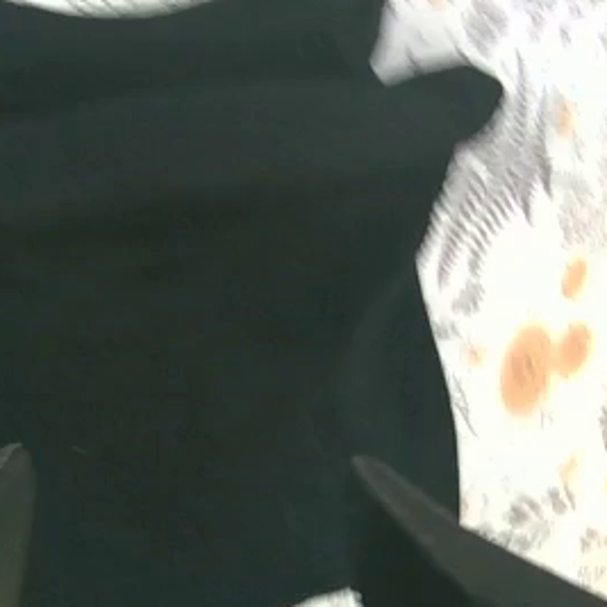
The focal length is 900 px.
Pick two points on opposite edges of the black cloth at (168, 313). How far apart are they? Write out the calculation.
Actual size ≈ 23.5 cm
Endpoints: (10, 2), (311, 594)
Size in the image = √((311 - 10)² + (594 - 2)²) = 664 px
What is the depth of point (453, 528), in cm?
10.9
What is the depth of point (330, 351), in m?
0.335
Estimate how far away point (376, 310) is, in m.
0.345
